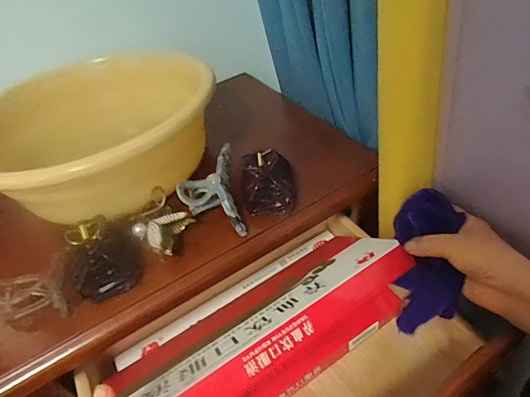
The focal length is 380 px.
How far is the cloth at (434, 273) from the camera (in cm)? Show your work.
Edge pixels: (426, 188), (426, 322)
Real span: about 14.1 cm
Apparent span = 322 - 188 = 134 px
Distance = focal length * real span / apparent span = 380 * 14.1 / 134 = 40.0 cm
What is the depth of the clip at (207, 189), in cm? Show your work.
Edge pixels: (224, 143), (244, 236)
Real span: about 11.0 cm
Apparent span = sqrt((244 - 224)^2 + (236 - 143)^2) = 95 px
Distance = focal length * real span / apparent span = 380 * 11.0 / 95 = 44.0 cm
